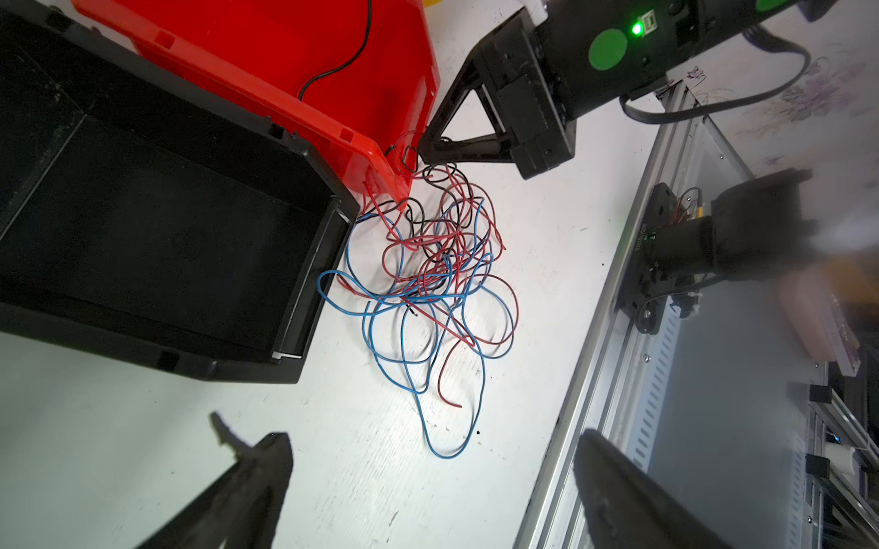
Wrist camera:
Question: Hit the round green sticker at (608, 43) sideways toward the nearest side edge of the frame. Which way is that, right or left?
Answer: right

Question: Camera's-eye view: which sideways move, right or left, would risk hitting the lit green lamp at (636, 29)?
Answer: right

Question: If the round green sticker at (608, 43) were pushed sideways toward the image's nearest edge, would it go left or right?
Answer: right

